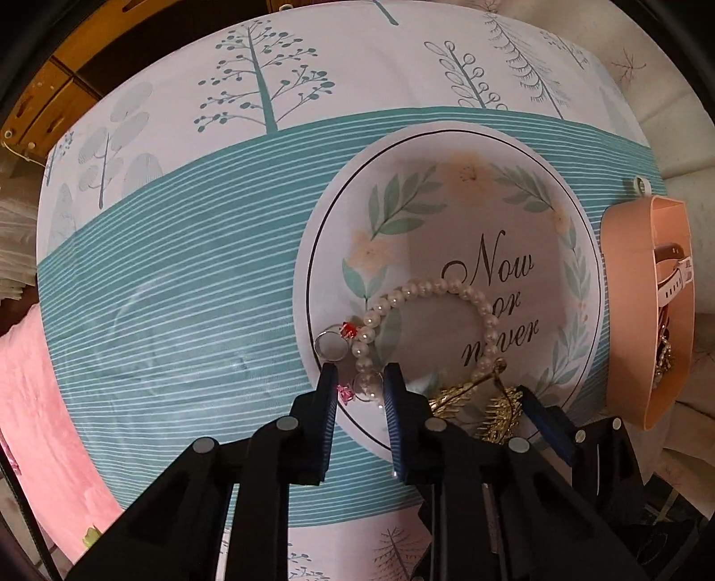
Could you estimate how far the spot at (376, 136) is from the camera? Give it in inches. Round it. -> 5
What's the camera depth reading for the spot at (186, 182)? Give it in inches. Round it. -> 5
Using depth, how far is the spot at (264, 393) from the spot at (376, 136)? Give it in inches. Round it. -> 6
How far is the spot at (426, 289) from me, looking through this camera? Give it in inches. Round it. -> 5
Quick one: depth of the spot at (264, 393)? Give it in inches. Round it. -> 5
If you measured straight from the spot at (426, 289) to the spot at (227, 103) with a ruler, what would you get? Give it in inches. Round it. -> 6
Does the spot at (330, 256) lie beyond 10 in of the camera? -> no
